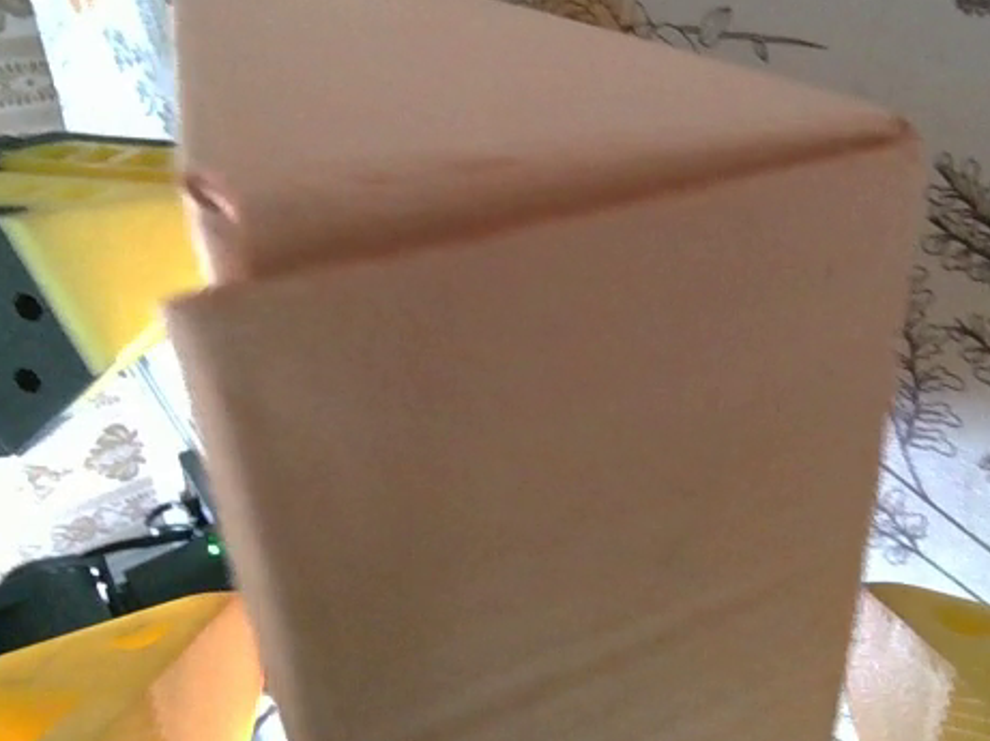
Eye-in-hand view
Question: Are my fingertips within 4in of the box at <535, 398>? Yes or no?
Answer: yes

